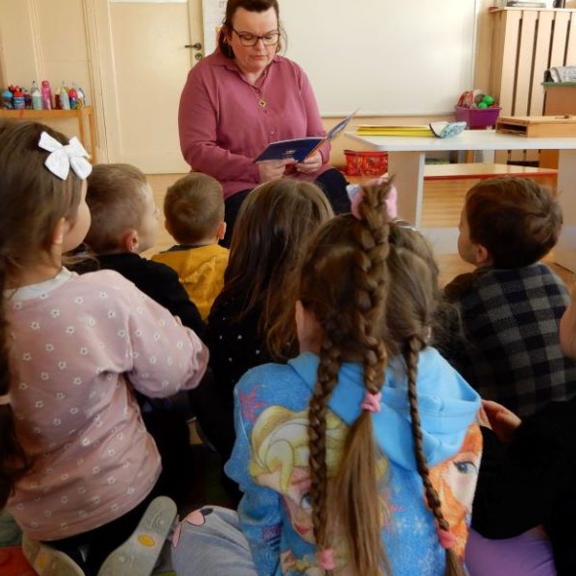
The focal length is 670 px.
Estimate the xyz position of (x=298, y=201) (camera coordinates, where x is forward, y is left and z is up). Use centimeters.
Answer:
(127, -2, 16)

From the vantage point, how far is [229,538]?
1046 mm

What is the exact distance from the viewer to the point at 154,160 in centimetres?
609

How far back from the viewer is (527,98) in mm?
5919

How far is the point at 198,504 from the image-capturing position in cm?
146

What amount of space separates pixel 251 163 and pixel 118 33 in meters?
4.08

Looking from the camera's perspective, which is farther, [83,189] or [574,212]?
[574,212]

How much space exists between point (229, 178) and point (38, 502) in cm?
146

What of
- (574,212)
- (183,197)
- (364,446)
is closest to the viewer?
(364,446)

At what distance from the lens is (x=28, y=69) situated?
5.63 meters

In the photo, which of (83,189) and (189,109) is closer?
(83,189)

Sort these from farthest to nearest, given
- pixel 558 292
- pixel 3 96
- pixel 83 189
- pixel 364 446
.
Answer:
pixel 3 96, pixel 558 292, pixel 83 189, pixel 364 446

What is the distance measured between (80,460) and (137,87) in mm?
5298

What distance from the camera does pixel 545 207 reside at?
1.42m

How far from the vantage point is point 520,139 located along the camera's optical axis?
2686mm

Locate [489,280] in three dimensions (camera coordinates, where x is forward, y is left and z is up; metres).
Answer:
(1.35, -0.42, 0.01)

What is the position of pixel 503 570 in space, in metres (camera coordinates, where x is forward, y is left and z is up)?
(1.03, -0.34, -0.45)

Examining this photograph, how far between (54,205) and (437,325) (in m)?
0.60

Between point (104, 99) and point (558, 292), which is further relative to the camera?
point (104, 99)

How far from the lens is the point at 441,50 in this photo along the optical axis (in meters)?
5.97

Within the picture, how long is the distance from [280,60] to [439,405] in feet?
6.75

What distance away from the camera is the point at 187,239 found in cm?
179

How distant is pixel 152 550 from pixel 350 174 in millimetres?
4776
